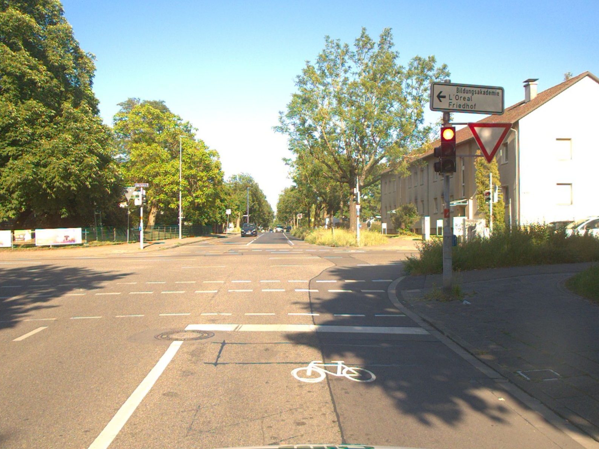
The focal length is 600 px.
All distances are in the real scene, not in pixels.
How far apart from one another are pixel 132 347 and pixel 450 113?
9234 mm

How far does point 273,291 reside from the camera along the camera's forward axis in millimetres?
12774

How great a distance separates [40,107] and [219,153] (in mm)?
23696

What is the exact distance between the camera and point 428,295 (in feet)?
38.1

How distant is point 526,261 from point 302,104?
2432 cm

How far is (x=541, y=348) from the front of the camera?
697 centimetres

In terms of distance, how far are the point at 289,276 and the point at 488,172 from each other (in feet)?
74.1

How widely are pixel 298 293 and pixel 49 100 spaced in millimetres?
25934

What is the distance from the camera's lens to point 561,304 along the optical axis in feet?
32.9

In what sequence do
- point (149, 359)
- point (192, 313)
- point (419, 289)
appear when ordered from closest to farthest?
point (149, 359) < point (192, 313) < point (419, 289)

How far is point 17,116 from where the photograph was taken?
30.3 meters

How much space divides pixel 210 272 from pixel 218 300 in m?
6.20

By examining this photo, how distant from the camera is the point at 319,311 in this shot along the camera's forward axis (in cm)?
1007

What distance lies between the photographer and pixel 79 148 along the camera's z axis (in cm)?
3074

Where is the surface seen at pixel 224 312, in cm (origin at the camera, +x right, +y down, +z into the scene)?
(-124, 137, 990)

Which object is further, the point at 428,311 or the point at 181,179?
the point at 181,179

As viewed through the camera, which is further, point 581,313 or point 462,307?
point 462,307

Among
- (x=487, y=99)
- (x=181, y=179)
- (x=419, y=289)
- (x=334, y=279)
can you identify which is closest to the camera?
(x=487, y=99)

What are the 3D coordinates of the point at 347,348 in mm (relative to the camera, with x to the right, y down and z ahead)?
(574, 1421, 7260)

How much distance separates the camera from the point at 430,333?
839cm

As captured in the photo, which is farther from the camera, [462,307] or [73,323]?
[462,307]

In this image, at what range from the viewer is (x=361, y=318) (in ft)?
31.4

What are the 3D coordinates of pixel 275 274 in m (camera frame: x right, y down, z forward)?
(-0.67, 1.32, 16.90)
